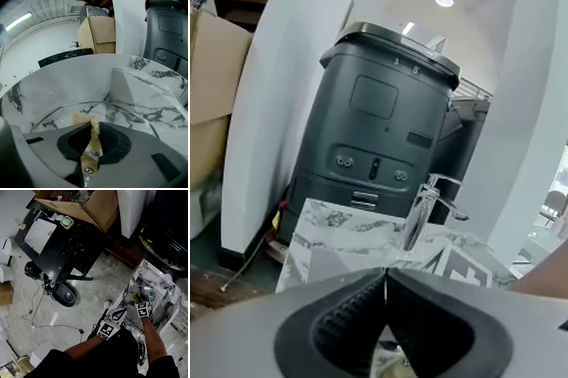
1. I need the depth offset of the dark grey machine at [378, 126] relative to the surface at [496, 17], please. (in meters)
-2.865m
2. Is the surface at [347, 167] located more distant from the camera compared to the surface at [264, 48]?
yes
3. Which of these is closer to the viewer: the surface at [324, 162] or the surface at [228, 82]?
the surface at [228, 82]
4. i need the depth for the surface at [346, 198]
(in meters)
0.732m
